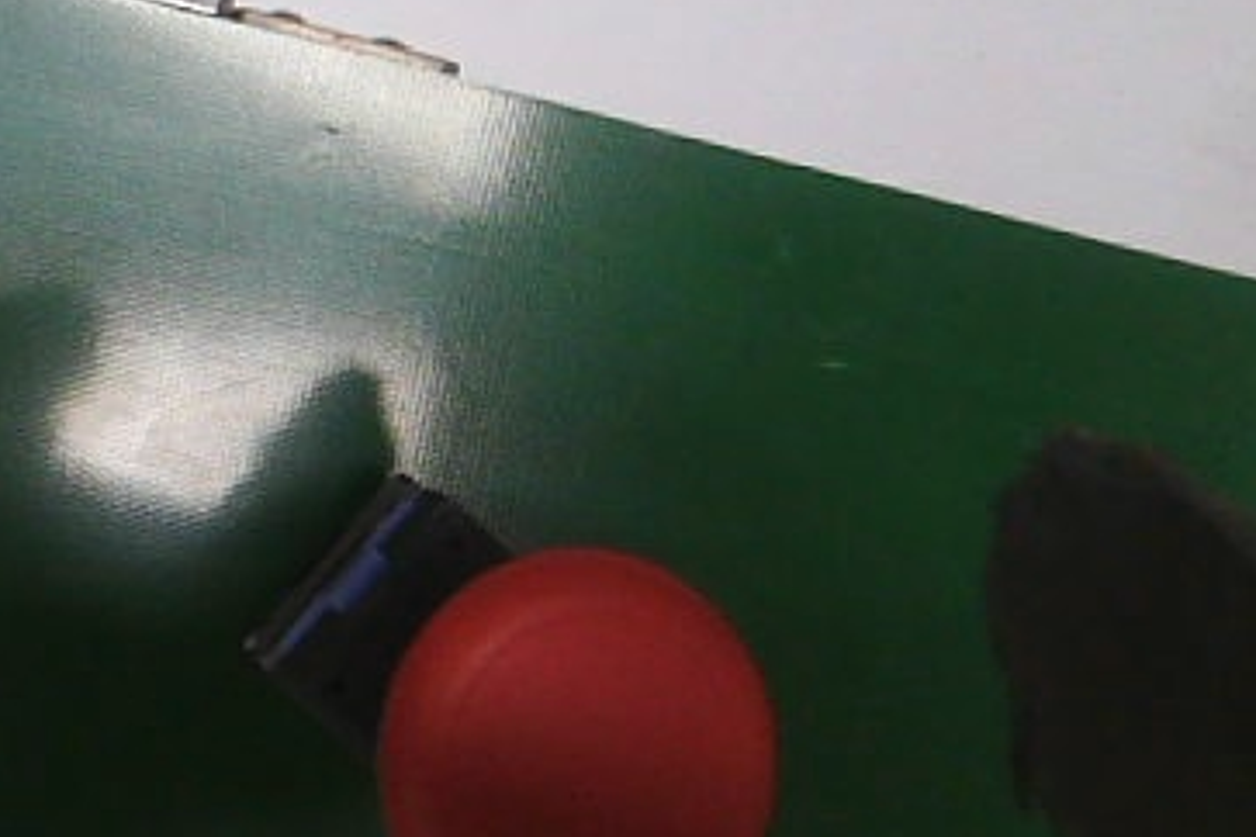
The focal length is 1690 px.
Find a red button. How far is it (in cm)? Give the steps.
Position in the image: (579, 724)
Endpoints: (378, 764), (773, 764)
Size in pixels = 773 - 378 = 395 px
Actual size: about 3.7 cm
Distance from the camera = focal length * actual size / size in pixels = 1690 * 3.7 / 395 = 15.8 cm
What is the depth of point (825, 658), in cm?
23.5
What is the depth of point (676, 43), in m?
0.316
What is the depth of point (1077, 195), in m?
0.329
